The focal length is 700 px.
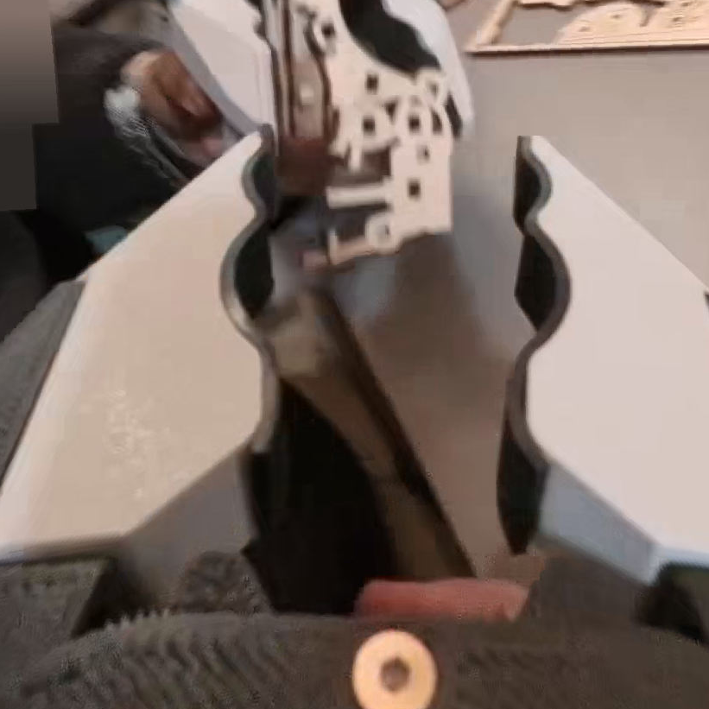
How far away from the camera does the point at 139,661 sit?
5.8 centimetres

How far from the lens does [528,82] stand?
11.25 inches

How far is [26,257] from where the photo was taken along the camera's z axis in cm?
29.7

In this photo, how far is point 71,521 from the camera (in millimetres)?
71

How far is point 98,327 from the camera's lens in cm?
8.8

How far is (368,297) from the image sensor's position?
0.269 meters

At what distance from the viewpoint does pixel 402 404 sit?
231 millimetres

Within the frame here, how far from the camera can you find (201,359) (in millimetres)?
84
